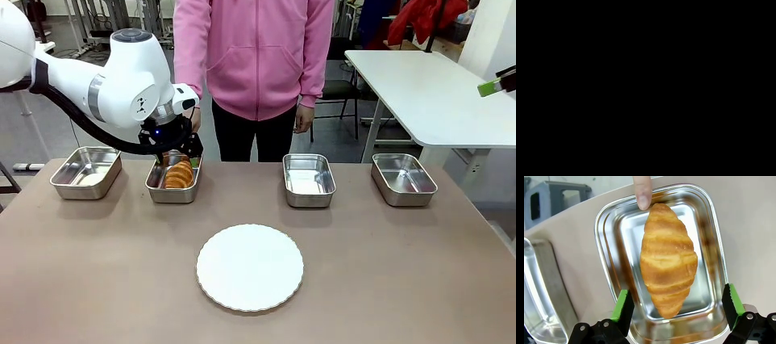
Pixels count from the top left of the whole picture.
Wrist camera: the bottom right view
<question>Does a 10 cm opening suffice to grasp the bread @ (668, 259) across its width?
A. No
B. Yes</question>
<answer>B</answer>
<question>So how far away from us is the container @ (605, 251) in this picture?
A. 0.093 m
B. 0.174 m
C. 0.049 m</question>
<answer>B</answer>
